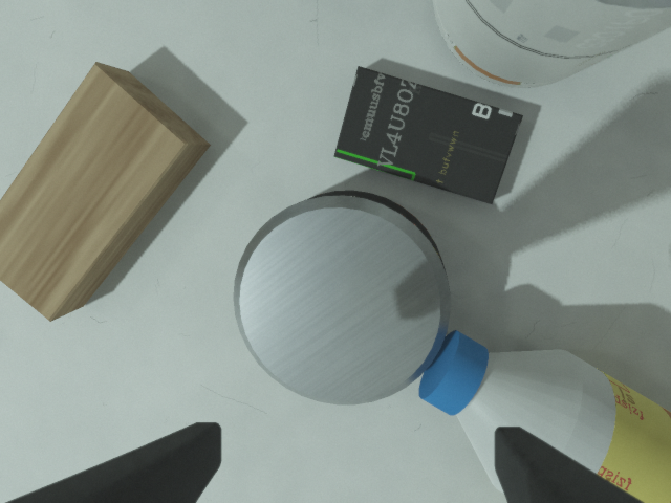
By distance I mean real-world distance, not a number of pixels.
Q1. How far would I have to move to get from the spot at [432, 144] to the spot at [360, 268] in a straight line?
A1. approx. 0.06 meters

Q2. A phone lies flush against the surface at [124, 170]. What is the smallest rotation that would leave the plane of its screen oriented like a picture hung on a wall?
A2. approx. 90°

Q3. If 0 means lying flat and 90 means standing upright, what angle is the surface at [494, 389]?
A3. approx. 42°

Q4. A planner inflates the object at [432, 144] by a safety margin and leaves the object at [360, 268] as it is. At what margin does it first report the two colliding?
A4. approx. 0.01 meters

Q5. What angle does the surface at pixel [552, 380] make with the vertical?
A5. approx. 27°

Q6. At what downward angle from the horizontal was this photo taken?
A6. approx. 75°

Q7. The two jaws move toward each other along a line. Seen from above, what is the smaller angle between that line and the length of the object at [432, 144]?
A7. approx. 17°

